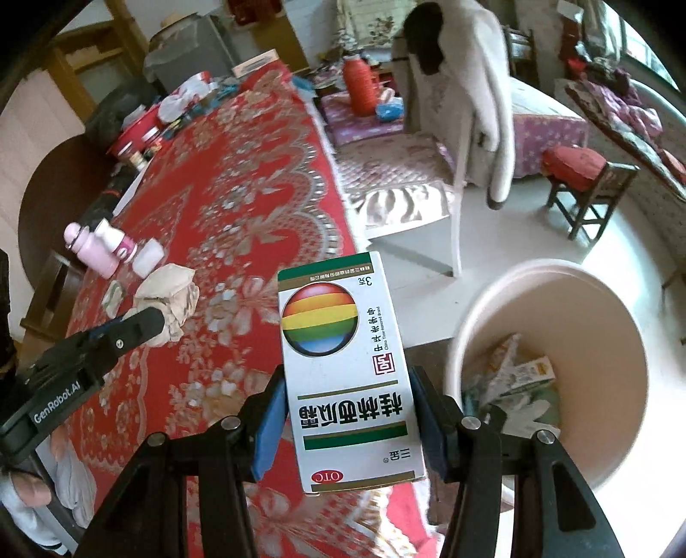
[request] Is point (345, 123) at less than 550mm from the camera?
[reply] no
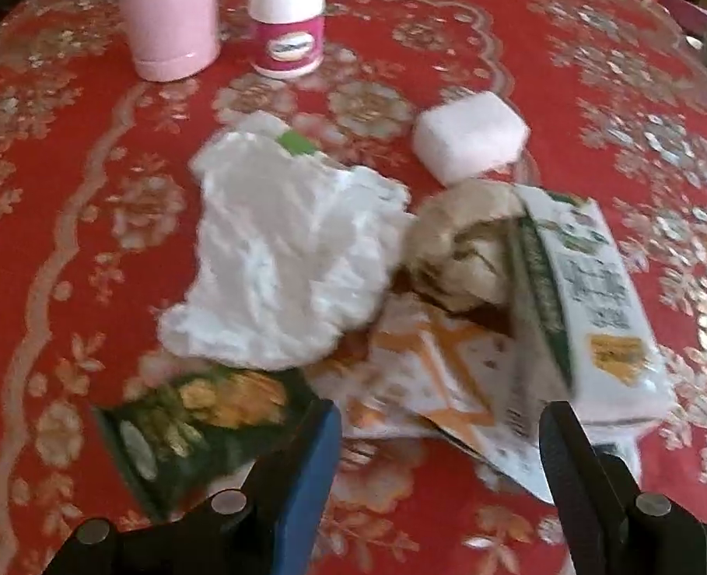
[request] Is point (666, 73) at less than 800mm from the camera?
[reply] yes
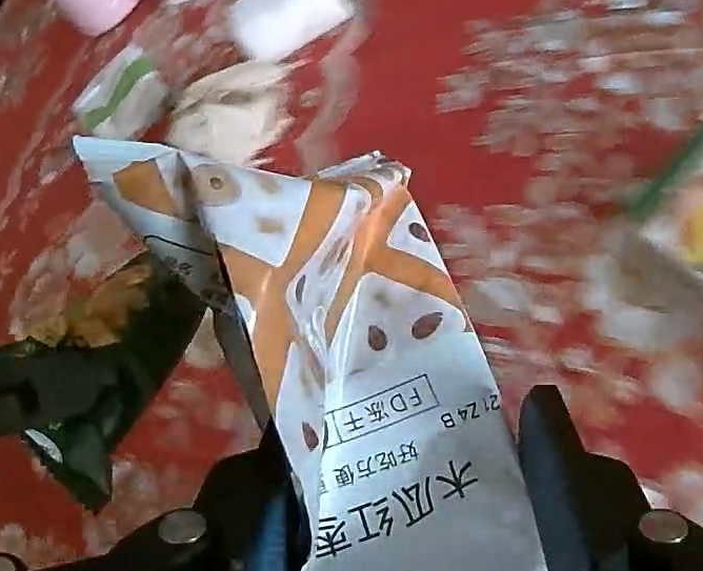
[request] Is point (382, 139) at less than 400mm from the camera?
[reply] yes
